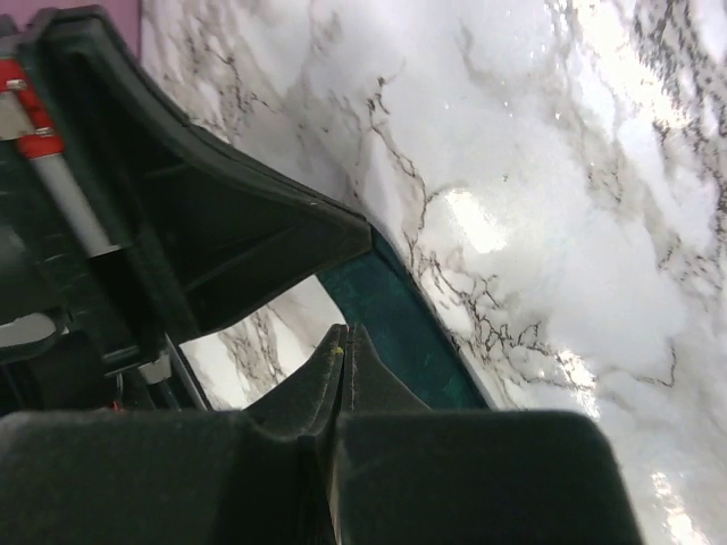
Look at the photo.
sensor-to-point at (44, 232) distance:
10.9 centimetres
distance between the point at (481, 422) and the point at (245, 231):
13.6 centimetres
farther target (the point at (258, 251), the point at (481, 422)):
the point at (258, 251)
